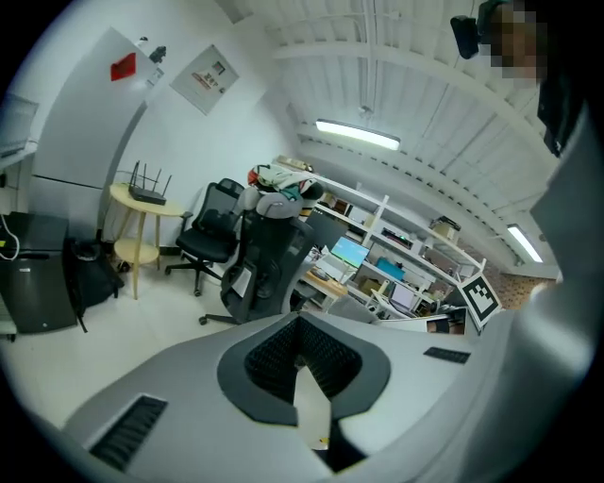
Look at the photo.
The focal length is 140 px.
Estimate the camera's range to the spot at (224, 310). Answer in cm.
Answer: 116.4 cm.
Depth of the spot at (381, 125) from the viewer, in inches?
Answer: 67.3 in.
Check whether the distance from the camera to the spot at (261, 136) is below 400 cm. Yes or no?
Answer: Yes.
